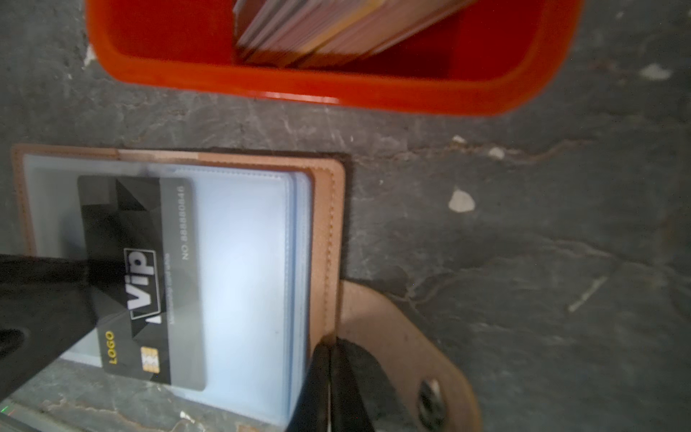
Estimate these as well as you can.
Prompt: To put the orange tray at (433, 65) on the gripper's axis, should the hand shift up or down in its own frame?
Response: To aim directly at the orange tray at (433, 65), the end effector must shift, in its own frame, up.

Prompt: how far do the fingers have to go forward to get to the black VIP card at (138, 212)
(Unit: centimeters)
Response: Looks like 2.6 centimeters.

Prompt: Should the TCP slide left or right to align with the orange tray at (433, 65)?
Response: Should be right.

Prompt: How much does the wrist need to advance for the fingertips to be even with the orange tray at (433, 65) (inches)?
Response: About 1.0 inches along the axis.

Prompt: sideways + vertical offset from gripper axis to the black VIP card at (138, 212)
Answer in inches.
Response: The gripper should go 3.0 inches left and 1.8 inches up.

